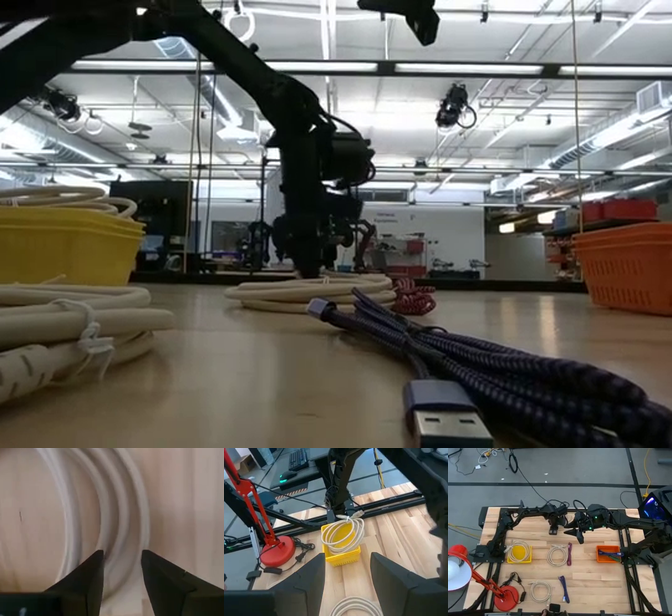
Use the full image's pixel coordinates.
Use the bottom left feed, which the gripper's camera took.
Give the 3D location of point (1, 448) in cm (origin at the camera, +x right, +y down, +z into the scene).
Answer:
(-6.5, -4.9, 9.9)

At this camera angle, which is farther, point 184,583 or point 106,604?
point 106,604

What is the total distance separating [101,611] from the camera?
0.126m

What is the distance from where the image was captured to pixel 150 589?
9.2 cm

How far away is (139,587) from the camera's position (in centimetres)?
11.9

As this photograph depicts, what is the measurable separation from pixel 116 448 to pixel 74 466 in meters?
0.026

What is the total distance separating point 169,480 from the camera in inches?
4.03

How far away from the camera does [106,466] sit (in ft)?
0.314

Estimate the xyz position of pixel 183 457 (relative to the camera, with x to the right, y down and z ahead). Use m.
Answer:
(0.041, -0.042, 0.099)

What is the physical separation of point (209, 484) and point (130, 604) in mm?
92

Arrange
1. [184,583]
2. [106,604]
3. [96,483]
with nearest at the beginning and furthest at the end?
[184,583] < [96,483] < [106,604]

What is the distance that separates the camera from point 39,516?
0.108 metres

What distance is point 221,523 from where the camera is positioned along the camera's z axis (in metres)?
0.107

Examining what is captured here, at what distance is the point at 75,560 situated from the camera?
106 mm

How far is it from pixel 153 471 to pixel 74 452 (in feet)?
0.150

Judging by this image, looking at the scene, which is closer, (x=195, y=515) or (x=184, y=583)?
(x=184, y=583)

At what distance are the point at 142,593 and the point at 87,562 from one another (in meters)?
0.055

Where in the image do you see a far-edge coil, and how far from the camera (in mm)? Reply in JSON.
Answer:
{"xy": [51, 505], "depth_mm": 106}
